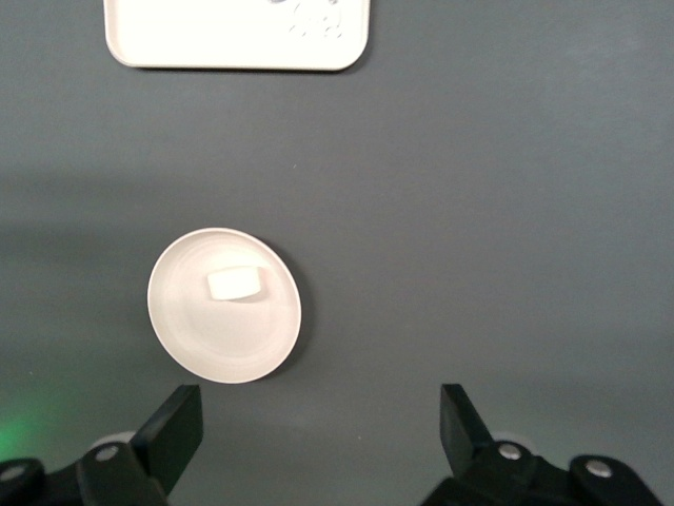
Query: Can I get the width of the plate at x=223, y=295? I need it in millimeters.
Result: roughly 196 mm
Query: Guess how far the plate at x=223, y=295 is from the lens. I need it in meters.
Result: roughly 0.474 m
